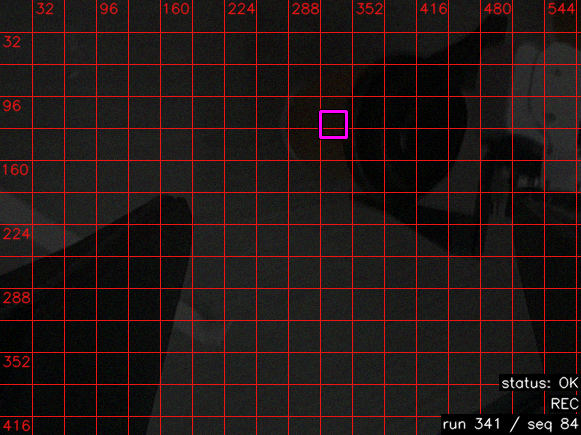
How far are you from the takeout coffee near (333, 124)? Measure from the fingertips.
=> The gap is 7.2 in.
